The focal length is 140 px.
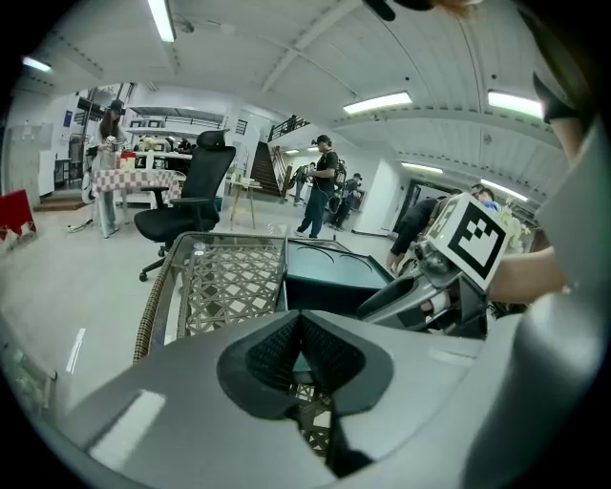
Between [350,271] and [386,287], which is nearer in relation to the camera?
[386,287]

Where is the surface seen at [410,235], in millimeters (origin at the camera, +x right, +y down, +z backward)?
(1522, -92, -1746)

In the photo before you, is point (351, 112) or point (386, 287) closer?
point (386, 287)

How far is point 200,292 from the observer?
0.223 meters

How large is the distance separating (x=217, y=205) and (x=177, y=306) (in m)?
3.079

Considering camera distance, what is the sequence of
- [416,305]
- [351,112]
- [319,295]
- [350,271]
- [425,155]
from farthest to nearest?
[425,155]
[351,112]
[350,271]
[319,295]
[416,305]

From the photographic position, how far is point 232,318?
201mm

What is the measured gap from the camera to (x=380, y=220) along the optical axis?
4.523 m

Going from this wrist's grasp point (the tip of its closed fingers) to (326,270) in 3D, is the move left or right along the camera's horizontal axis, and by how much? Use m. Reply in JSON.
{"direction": "right", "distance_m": 0.037}

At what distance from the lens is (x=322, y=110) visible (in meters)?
2.715

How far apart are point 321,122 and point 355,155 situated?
154.2 centimetres

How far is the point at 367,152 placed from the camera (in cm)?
369.2

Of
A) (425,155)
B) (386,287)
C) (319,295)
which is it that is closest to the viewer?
(386,287)

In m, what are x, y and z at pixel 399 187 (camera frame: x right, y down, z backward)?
(3.392, -1.891, -4.266)

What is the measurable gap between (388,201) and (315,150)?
3.196 meters

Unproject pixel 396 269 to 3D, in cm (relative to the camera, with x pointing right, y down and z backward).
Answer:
(158.8, 46.8, -213.5)

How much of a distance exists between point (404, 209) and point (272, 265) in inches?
237.61

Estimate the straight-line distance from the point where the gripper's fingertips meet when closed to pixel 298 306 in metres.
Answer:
0.146

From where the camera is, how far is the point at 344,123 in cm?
286.7

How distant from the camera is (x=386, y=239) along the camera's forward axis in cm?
490.7

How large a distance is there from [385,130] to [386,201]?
2244 millimetres

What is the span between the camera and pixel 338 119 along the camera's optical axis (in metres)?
2.972

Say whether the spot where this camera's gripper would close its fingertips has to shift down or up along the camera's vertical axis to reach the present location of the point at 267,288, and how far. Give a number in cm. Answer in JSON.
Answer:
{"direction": "down", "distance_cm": 4.6}

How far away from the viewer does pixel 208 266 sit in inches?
11.52

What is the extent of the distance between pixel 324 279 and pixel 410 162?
15.106ft

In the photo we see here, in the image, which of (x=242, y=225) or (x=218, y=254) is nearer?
(x=218, y=254)

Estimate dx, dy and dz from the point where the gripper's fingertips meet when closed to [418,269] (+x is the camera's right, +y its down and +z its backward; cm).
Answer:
(15.0, -1.6, -5.2)
